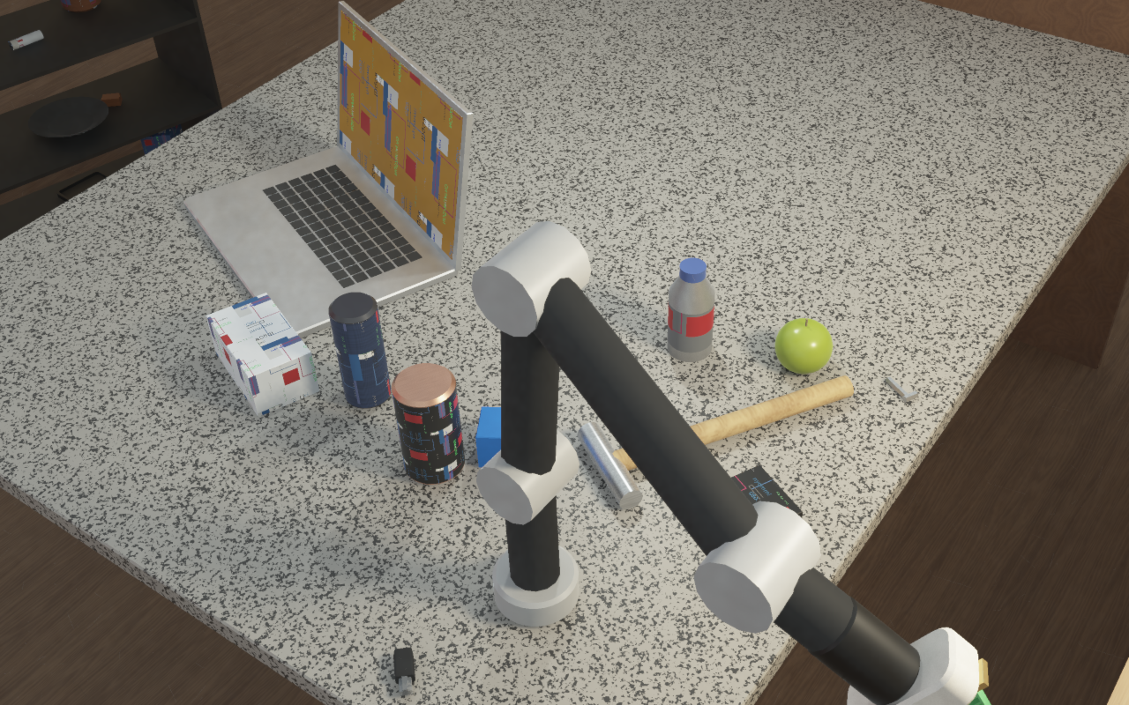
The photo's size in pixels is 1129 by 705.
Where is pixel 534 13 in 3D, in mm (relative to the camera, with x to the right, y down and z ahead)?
(-50, -572, 2186)

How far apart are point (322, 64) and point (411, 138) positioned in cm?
49.8

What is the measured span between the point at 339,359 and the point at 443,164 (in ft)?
1.01

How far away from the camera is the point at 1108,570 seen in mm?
2035

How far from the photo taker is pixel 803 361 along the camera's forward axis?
1.46 m

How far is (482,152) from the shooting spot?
6.131 feet

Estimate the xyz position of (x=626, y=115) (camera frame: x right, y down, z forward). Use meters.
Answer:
(0.093, -0.354, 1.933)

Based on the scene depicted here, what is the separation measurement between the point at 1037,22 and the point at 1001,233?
0.57 metres

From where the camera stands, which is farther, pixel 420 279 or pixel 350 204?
pixel 350 204

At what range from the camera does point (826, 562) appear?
4.221ft

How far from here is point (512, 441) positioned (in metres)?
1.10

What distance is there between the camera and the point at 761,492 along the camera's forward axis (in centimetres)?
130.5

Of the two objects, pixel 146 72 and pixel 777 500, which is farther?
pixel 146 72

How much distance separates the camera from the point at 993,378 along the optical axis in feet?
7.78

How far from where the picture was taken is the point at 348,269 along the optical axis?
1.65 m

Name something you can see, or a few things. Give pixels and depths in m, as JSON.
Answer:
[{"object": "laptop", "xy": [354, 193], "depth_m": 1.776}, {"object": "hex key", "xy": [900, 390], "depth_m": 1.458}]

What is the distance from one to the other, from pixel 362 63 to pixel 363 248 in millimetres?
255

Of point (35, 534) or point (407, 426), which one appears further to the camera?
point (35, 534)
